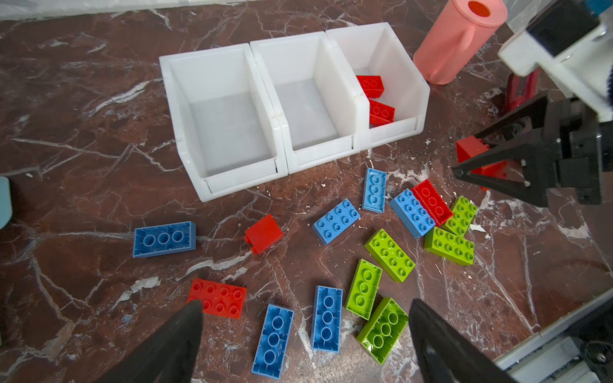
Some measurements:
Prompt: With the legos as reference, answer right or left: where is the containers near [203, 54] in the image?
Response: Left

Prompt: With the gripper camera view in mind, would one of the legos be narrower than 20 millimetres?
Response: No

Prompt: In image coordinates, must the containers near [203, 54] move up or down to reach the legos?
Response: Down

